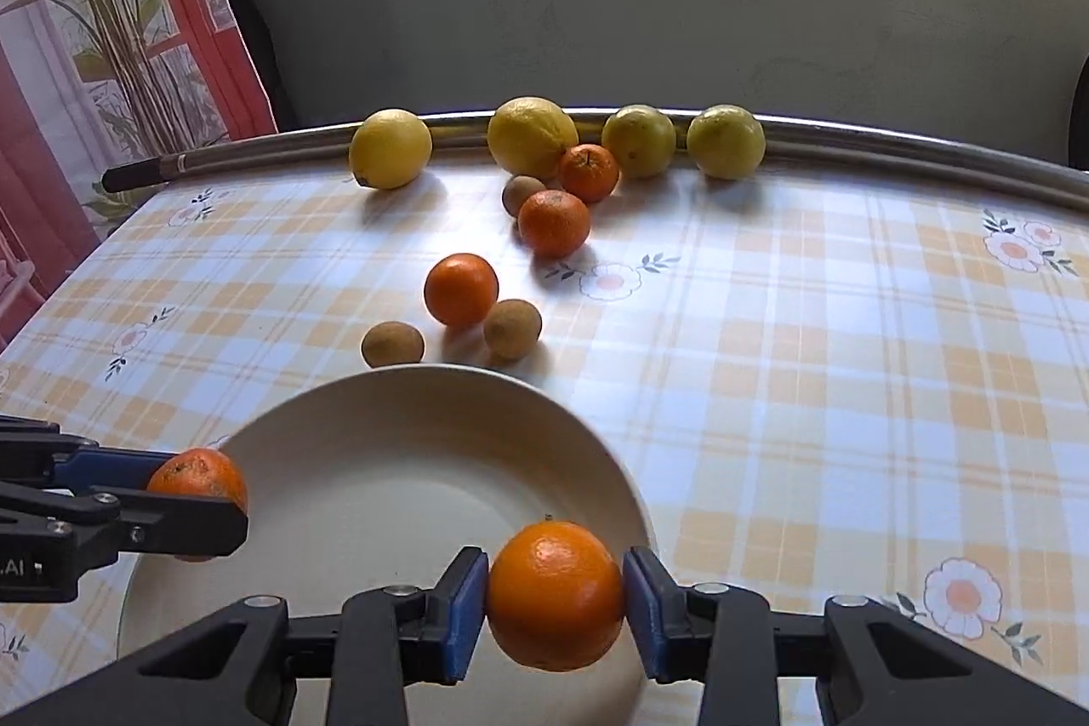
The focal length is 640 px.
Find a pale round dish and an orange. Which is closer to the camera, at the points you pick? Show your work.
Pale round dish: pixel (373, 475), depth ≈ 24.9 cm
Orange: pixel (553, 602), depth ≈ 12.4 cm
Compare the depths: 12.4 < 24.9
Closer: orange
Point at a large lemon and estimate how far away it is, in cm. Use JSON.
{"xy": [529, 133], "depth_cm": 35.9}
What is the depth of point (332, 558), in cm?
22.6
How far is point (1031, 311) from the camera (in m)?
0.254
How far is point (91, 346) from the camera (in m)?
0.369
